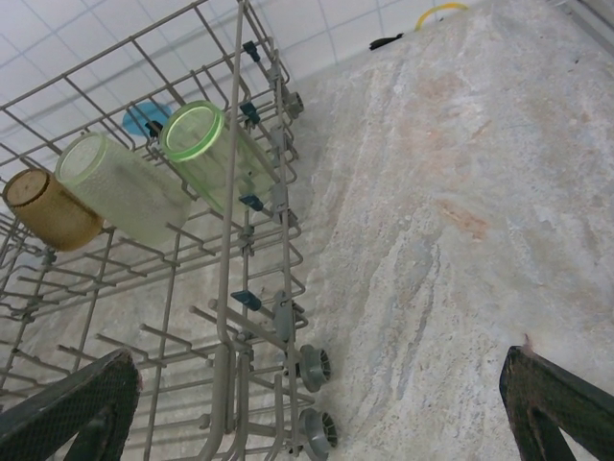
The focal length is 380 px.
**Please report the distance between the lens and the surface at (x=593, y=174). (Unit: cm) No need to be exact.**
Roughly 31 cm.

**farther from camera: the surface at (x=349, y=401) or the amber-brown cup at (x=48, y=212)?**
I'd go with the amber-brown cup at (x=48, y=212).

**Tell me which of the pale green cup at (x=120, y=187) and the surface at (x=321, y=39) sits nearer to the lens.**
The pale green cup at (x=120, y=187) is nearer the lens.

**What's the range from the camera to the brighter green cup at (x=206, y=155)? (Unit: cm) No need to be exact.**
32 cm or so.

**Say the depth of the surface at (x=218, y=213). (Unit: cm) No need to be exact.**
The depth is 44 cm.

